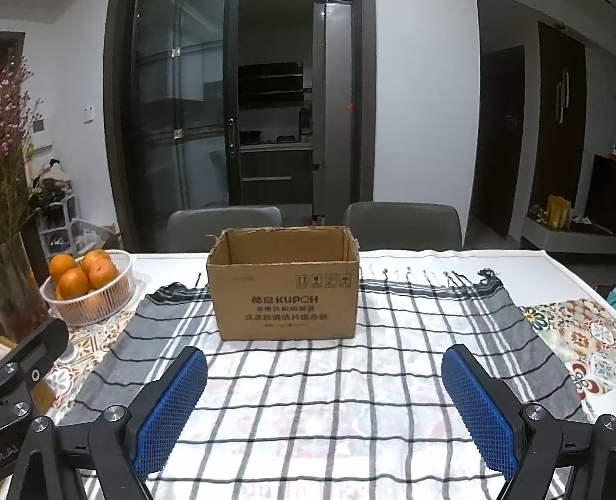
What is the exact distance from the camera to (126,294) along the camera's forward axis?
603 millimetres

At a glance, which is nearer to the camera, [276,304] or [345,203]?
[276,304]

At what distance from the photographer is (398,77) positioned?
1.33 m

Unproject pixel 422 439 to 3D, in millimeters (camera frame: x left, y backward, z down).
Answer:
(-142, -311, 239)

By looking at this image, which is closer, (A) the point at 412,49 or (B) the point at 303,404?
(B) the point at 303,404

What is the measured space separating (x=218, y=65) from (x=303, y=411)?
1.71m

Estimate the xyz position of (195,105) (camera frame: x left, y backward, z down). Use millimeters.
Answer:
(644, -1519, -824)

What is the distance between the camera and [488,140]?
9.600 feet

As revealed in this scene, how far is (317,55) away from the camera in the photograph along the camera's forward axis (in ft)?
4.98

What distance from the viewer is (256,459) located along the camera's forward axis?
29.9 cm

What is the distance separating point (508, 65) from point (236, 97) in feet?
9.25

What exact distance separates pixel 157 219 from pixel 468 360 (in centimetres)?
203.4

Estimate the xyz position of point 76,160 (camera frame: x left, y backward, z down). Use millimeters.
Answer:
(1521, -1514, -598)

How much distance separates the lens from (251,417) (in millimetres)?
359

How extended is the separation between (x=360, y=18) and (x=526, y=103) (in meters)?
2.02

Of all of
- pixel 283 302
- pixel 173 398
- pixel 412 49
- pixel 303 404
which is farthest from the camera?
pixel 412 49

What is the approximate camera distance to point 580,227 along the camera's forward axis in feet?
6.46

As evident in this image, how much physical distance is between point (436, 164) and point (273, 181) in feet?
7.73

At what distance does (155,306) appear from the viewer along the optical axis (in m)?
0.60

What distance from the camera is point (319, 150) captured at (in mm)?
1753

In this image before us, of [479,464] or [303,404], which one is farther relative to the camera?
[303,404]

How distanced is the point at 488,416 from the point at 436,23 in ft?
5.87

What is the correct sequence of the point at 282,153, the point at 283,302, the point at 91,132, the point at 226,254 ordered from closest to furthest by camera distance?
the point at 283,302
the point at 226,254
the point at 91,132
the point at 282,153
